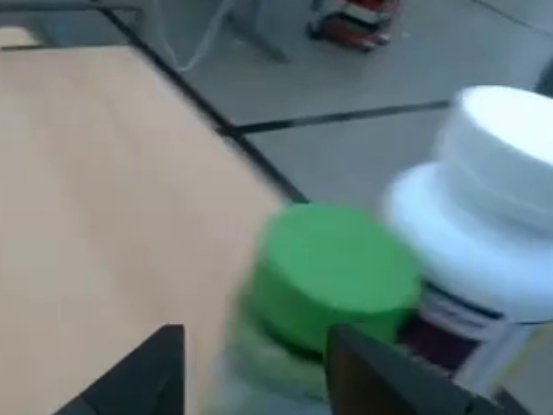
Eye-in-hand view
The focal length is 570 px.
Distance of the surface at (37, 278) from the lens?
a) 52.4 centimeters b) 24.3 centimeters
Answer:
b)
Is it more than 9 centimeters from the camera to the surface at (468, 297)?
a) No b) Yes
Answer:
b)
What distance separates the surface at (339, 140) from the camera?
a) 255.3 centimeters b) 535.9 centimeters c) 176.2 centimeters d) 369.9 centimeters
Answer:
a)
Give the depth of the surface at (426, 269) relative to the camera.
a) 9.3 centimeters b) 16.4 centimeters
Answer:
b)
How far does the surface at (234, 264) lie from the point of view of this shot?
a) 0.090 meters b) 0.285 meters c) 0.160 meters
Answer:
b)
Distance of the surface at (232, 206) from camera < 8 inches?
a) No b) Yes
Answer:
a)
